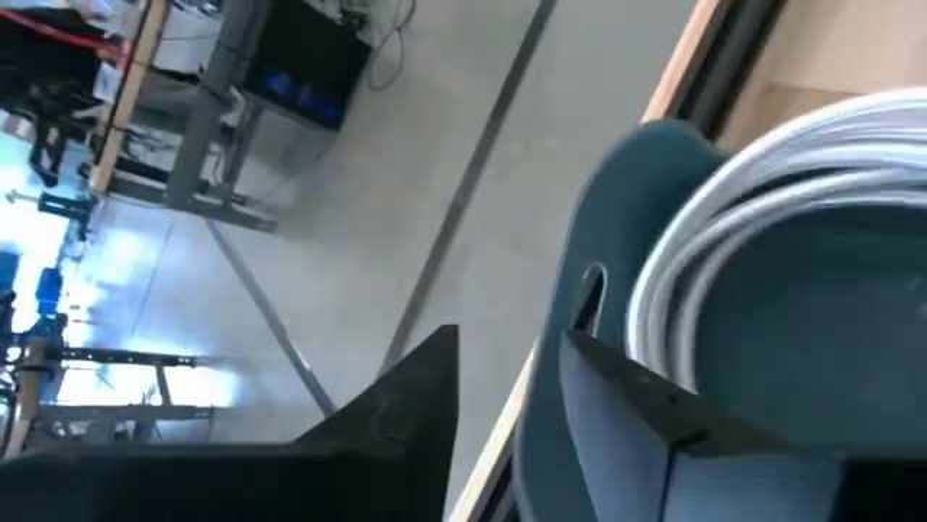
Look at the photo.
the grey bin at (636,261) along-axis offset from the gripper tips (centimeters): 6
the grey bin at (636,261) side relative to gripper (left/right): right
